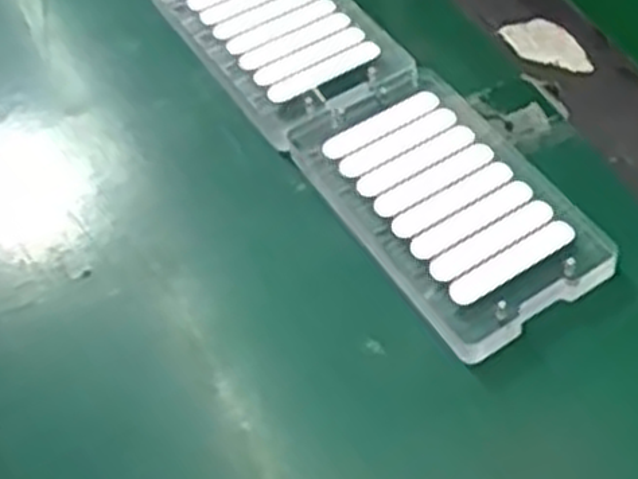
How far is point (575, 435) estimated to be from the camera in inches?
12.39

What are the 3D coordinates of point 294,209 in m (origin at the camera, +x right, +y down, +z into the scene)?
(-0.009, -0.012, 0.395)

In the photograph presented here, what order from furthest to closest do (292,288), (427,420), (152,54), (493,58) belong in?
(152,54), (493,58), (292,288), (427,420)

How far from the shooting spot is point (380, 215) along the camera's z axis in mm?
368

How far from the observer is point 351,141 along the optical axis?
393 mm

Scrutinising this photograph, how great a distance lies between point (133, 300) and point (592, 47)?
0.217m

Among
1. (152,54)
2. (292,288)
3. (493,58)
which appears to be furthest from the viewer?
(152,54)

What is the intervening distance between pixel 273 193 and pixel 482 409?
0.419 feet

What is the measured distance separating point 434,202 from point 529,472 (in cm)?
10.8

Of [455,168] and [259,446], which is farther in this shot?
[455,168]

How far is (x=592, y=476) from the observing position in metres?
0.306

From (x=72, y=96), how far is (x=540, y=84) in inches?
8.29

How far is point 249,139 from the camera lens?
0.420 metres

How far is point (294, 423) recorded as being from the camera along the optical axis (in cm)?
33.7

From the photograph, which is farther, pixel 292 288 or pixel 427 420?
pixel 292 288

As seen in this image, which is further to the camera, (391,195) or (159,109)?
(159,109)

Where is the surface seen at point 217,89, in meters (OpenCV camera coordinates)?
(-0.044, -0.066, 0.444)

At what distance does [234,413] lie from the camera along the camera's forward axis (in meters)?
0.342

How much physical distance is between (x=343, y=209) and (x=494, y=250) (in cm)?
6.1

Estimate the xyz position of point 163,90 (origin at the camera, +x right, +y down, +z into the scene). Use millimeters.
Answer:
(-68, -66, 457)

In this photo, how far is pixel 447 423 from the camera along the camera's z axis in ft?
1.066

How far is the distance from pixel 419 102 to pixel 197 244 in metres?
0.103

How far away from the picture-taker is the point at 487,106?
1.335 ft
